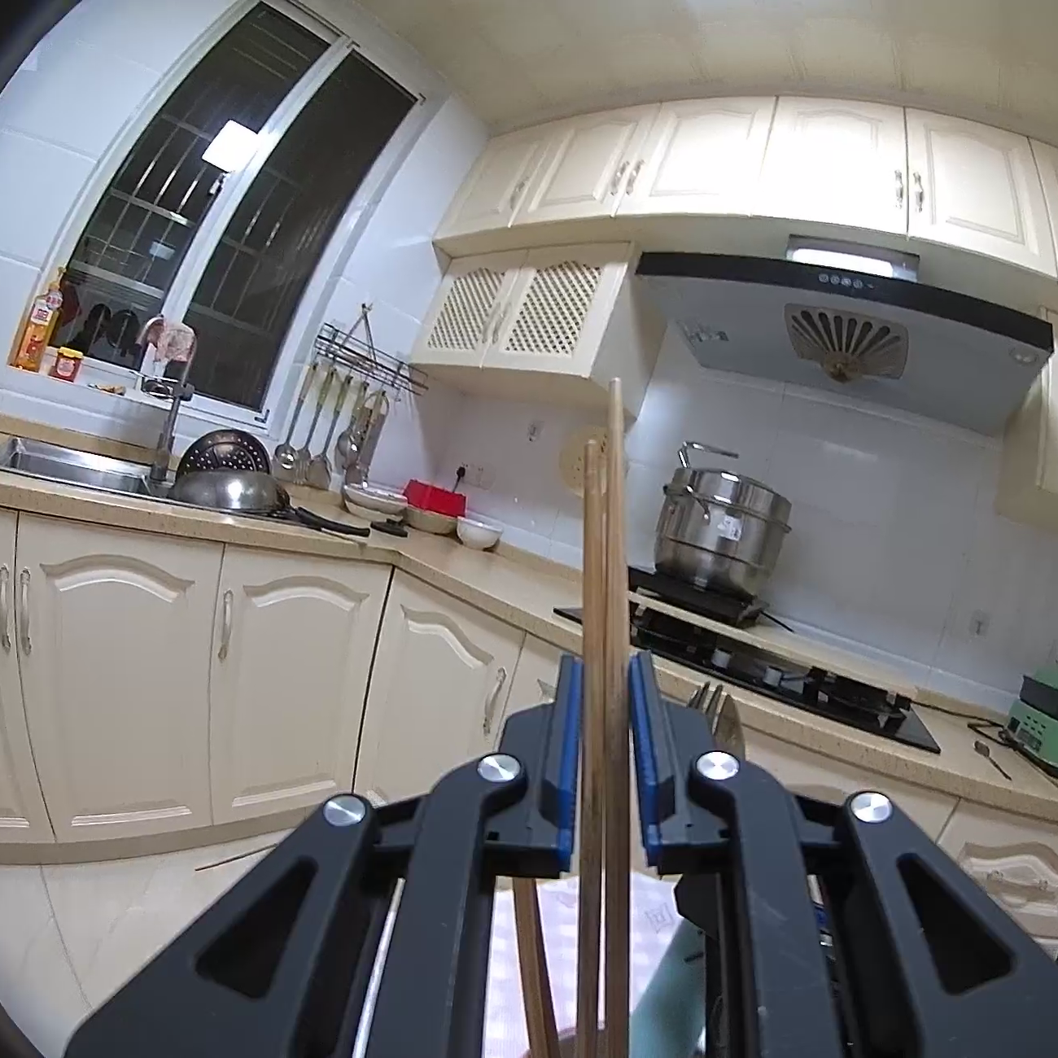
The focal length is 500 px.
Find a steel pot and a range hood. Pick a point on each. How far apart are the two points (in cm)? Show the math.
Steel pot: pixel (719, 521), depth ≈ 97.9 cm
Range hood: pixel (841, 334), depth ≈ 96.2 cm
Difference in the image plane ≈ 52.2 cm
Depth difference = 97.9 - 96.2 = 1.7 cm
Distance = sqrt(difference in the image plane^2 + depth difference^2) = sqrt(52.2^2 + 1.7^2) = 52.2 cm
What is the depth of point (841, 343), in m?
0.990
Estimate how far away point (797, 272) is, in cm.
82.2
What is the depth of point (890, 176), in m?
0.788
